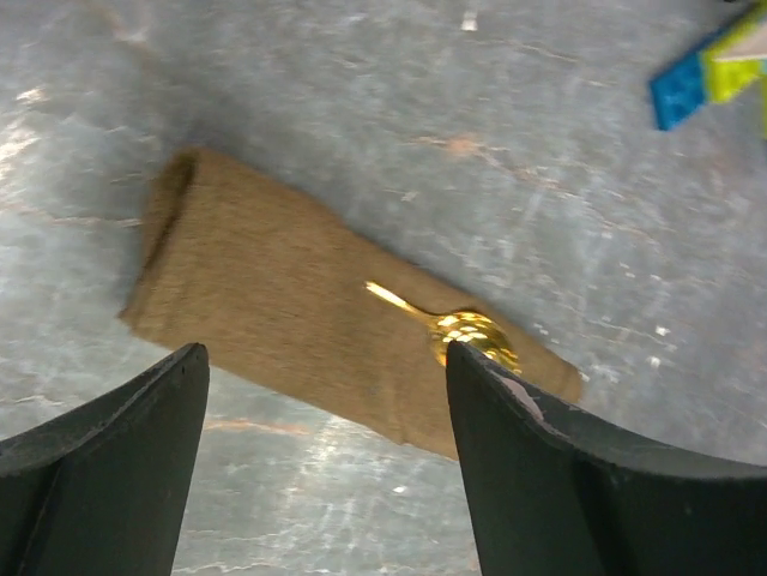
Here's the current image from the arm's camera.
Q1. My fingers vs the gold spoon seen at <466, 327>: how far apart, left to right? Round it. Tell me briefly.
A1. Best guess: 7 centimetres to the right.

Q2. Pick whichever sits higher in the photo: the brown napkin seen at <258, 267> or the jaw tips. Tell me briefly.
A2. The brown napkin seen at <258, 267> is higher in the photo.

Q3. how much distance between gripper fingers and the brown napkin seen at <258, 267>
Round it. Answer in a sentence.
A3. That's about 7 centimetres.

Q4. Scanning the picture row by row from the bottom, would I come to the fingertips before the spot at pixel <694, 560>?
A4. No.

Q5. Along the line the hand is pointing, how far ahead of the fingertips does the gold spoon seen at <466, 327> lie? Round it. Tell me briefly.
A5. Looks like 8 centimetres.

